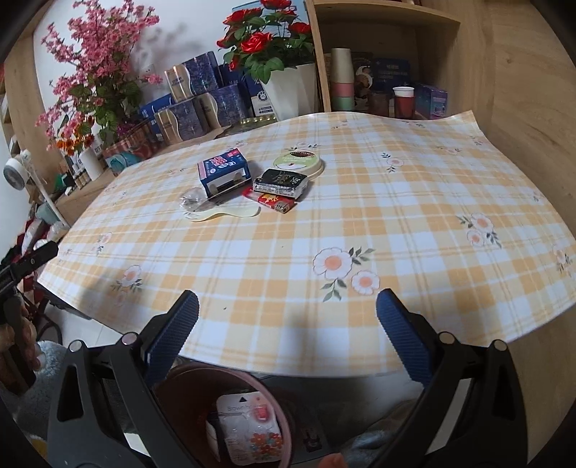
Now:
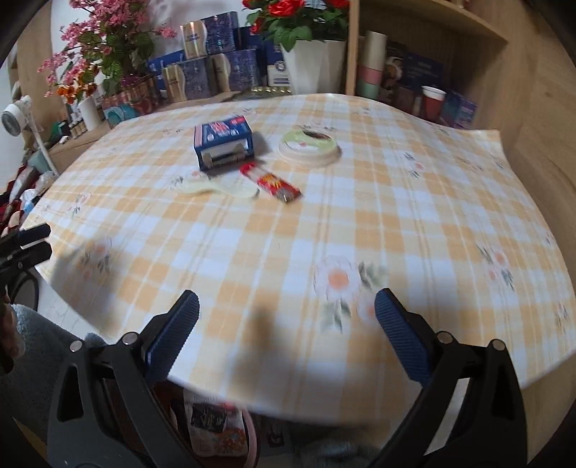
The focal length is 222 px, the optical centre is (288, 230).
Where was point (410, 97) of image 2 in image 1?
[384, 100]
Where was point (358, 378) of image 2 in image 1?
[360, 337]
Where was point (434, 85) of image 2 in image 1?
[405, 83]
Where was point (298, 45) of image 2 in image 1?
[274, 76]
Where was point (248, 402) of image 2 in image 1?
[271, 371]
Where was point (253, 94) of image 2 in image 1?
[243, 126]
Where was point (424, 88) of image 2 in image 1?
[394, 89]
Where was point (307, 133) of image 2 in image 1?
[294, 154]
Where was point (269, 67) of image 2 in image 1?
[252, 98]
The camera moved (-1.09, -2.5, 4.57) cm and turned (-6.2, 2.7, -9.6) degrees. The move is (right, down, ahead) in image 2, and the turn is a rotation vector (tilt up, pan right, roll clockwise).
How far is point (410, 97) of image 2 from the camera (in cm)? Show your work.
In image 1: (384, 100)
Lens distortion: too large to triangulate
Depth ≈ 46.5 cm
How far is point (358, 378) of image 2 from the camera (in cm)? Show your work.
In image 1: (360, 337)
Lens distortion: too large to triangulate
Depth ≈ 12.2 cm
